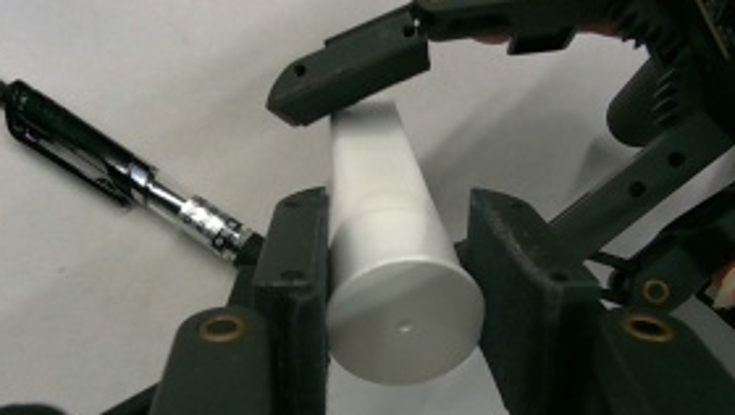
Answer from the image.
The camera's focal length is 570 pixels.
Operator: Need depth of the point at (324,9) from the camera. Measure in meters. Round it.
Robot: Roughly 0.23 meters.
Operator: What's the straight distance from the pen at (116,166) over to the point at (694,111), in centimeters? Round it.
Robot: Roughly 15 centimeters.
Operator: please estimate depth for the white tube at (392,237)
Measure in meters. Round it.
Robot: Roughly 0.08 meters.
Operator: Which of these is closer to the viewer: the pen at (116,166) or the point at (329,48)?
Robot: The point at (329,48).
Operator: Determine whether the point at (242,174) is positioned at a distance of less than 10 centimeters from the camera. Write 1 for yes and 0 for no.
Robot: 0
